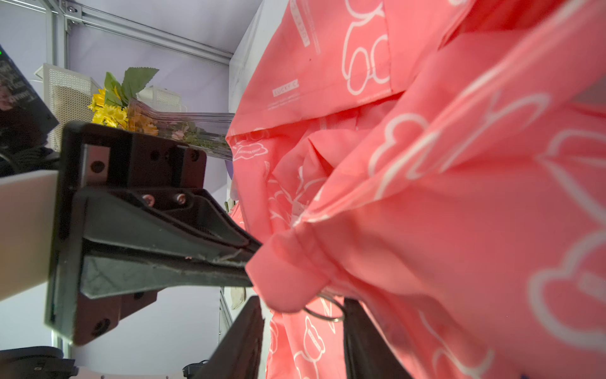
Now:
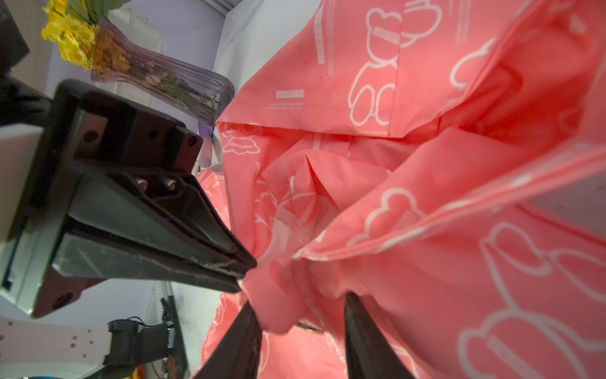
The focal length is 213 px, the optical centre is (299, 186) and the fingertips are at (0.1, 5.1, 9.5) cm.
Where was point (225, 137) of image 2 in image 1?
[235, 148]
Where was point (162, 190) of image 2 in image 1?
[173, 205]
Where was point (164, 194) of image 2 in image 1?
[174, 208]
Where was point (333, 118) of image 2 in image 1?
[331, 96]
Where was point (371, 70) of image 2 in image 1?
[358, 30]
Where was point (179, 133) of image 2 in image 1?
[180, 149]
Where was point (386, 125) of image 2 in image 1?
[387, 82]
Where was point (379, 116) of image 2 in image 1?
[378, 75]
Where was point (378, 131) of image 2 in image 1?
[380, 91]
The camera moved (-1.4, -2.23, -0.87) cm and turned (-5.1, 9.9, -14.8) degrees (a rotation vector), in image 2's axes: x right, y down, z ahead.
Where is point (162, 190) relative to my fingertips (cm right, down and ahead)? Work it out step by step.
Same point in image 1: (173, 205)
Lens distortion: small
Without the rotation = (173, 205) rotated by (5.1, -9.9, 14.8) degrees = (119, 145)
Disparity in y = 145 - 190 = -45 px
Pixels from centre = 145 - 186 = -41 px
Depth = (focal length · move down - pixels from centre · move ahead) / disparity = (213 · (-2.23) - (-41) · (-0.87)) / (-45) = (-474.99 - 35.67) / (-45) = -510.66 / (-45) = 11.3 cm
Right of the camera = (x - centre x) · depth / focal length = (162 - 299) · 11.3 / 213 = -7.3 cm
Down from the camera = (y - centre y) · depth / focal length = (190 - 186) · 11.3 / 213 = 0.2 cm
Offset = (right, down, depth) - fingertips = (-7.3, 0.2, 11.3) - (0.1, 5.1, 9.5) = (-7.4, -4.9, 1.8) cm
Between the fingers? no
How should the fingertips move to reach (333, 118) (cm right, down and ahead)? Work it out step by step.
Same point in image 1: (331, 96)
Lens distortion: small
Without the rotation = (331, 96) rotated by (5.1, -9.9, 14.8) degrees = (320, 82)
Disparity in y = 82 - 118 = -36 px
Pixels from centre = 82 - 186 = -104 px
Depth = (focal length · move down - pixels from centre · move ahead) / disparity = (213 · (-2.23) - (-104) · (-0.87)) / (-36) = (-474.99 - 90.48) / (-36) = -565.47 / (-36) = 15.7 cm
Right of the camera ≈ 2.5 cm
Down from the camera ≈ -4.7 cm
Offset = (right, down, depth) - fingertips = (2.5, -4.7, 15.7) - (0.1, 5.1, 9.5) = (2.4, -9.8, 6.2) cm
Between the fingers? no
